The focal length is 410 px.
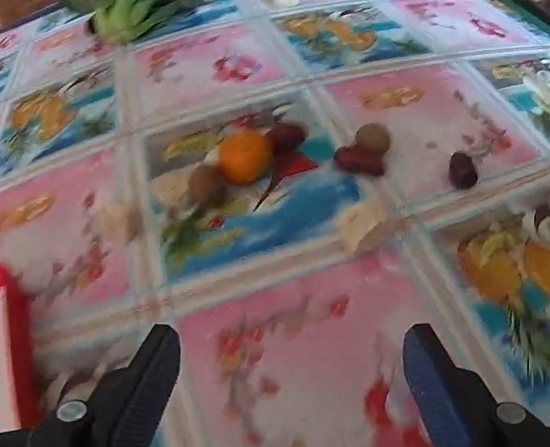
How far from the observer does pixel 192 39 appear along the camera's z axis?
376mm

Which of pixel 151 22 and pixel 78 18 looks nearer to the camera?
pixel 151 22

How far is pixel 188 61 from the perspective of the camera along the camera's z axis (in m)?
0.346

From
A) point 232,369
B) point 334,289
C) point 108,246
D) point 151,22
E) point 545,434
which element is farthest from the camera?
point 151,22

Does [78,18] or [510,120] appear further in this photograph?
[78,18]

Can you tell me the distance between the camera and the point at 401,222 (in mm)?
224

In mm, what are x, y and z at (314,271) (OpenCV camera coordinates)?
(20, 25, 210)

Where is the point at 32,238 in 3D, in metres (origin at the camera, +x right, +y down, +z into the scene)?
(-0.164, 0.009, 0.240)

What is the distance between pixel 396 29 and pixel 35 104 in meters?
0.368

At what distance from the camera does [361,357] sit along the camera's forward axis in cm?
18.0

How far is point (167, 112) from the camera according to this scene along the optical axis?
0.990ft

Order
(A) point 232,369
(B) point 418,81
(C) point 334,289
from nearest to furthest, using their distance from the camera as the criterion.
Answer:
1. (A) point 232,369
2. (C) point 334,289
3. (B) point 418,81

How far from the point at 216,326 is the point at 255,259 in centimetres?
4.3

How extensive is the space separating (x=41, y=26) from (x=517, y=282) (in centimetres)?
63.2

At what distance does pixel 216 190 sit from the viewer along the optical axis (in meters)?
0.232

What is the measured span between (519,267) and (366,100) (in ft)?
0.540

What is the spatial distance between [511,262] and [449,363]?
0.472ft

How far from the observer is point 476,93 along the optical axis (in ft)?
0.967

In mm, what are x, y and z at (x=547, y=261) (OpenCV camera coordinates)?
(159, 22, 199)

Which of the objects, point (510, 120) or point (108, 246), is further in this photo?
point (510, 120)

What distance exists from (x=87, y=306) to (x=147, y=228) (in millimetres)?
59

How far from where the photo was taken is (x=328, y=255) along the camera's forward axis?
21.6 cm

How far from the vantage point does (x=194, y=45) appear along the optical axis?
36.6 cm
